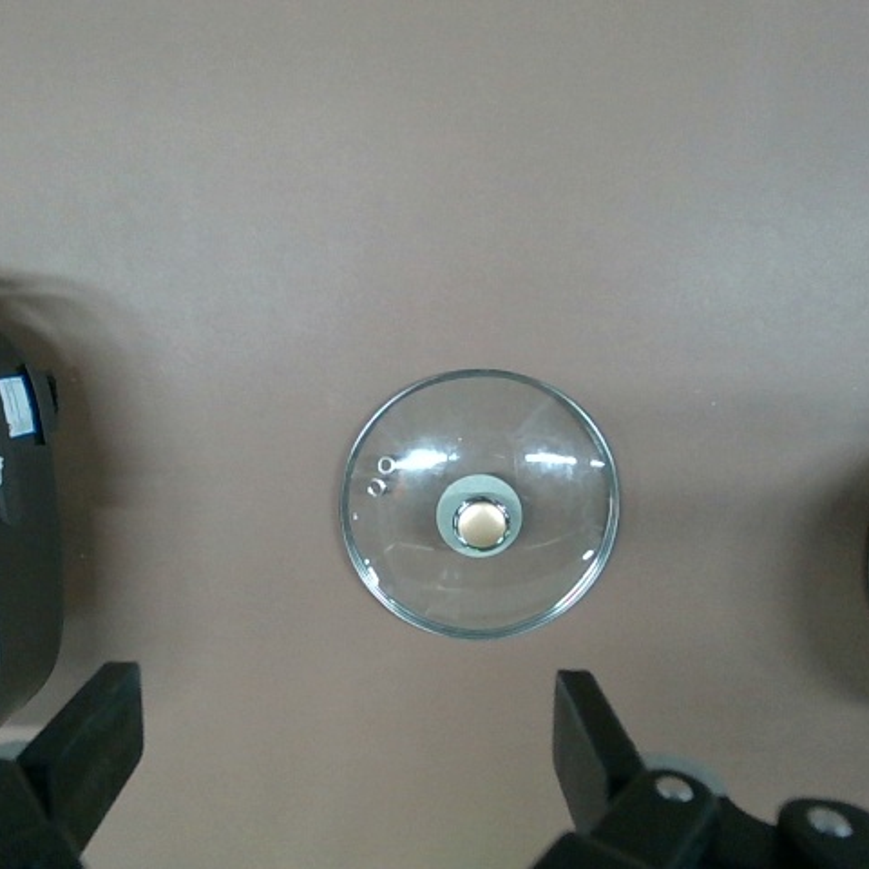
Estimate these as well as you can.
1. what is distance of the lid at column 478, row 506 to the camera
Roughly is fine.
Approx. 56 cm.
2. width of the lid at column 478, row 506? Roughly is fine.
Approx. 24 cm.
